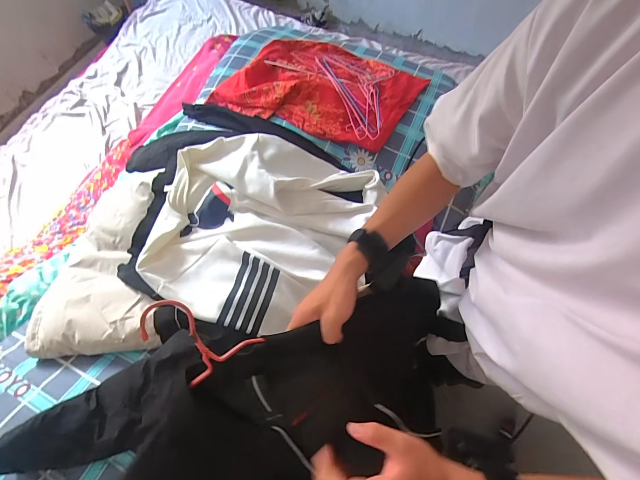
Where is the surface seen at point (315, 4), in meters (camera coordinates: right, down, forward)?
(-0.033, -1.764, 2.383)

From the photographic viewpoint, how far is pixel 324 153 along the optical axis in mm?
1011

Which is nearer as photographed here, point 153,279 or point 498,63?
point 498,63

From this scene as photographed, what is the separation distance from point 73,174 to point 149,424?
1.199 metres

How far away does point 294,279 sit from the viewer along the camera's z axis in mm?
736

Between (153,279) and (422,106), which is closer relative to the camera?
(153,279)

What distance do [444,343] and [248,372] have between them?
1.042 feet

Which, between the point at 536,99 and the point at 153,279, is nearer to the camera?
the point at 536,99

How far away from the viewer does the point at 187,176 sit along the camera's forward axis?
0.836 meters

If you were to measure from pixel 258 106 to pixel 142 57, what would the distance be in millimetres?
947

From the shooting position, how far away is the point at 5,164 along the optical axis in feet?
4.445

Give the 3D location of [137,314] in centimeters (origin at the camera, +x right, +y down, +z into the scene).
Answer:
(-42.2, 17.3, 73.3)

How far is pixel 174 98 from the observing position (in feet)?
4.482

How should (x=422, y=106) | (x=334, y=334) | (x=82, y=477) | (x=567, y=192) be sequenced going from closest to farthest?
(x=567, y=192), (x=334, y=334), (x=82, y=477), (x=422, y=106)

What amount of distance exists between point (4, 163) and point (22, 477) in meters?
1.346

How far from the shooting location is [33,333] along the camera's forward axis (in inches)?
29.51

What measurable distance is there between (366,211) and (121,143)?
110.8 cm

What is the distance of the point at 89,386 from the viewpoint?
0.691 m

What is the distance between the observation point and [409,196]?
444mm

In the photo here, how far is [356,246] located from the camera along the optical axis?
0.428m

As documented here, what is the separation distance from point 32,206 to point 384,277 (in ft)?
4.997

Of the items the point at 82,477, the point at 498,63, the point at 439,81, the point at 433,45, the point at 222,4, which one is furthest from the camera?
the point at 433,45

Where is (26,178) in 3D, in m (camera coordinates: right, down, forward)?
(-1.237, -0.260, 1.340)
